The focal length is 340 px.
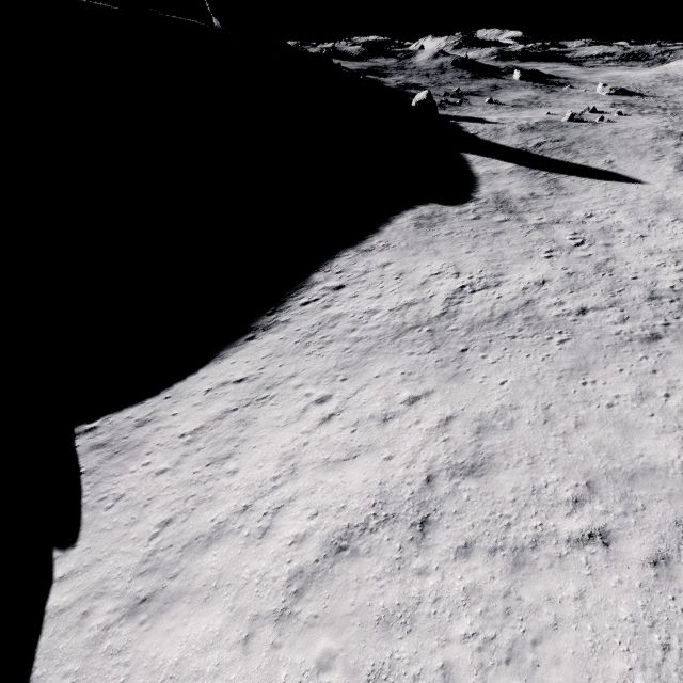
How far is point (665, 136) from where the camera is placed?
134 feet

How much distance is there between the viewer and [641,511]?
27.8 ft

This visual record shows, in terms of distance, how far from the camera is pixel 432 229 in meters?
25.7

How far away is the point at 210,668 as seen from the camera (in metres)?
7.14

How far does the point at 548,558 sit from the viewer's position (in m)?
7.95

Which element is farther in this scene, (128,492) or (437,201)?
(437,201)

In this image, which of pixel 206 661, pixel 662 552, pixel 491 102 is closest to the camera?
pixel 206 661

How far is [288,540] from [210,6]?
315 feet

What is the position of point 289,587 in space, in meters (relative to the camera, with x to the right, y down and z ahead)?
(-1.25, 5.94, 8.25)

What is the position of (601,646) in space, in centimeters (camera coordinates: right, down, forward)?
(504, 591, 662)

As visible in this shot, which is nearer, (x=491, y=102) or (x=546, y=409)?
(x=546, y=409)

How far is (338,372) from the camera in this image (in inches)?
572

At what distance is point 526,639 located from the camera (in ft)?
22.5

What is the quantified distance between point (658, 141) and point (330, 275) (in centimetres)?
4555

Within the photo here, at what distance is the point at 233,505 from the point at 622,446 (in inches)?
457

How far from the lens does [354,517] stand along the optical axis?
9430 mm

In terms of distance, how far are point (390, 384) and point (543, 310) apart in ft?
28.7

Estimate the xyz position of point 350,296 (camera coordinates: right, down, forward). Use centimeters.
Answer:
(52, -258, 1939)

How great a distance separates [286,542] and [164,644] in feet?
10.5

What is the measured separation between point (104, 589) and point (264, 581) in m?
4.12

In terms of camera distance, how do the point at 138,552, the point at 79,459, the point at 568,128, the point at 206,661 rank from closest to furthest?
the point at 206,661 < the point at 138,552 < the point at 79,459 < the point at 568,128

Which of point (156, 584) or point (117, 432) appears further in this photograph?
point (117, 432)

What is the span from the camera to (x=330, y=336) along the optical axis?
16.7 meters
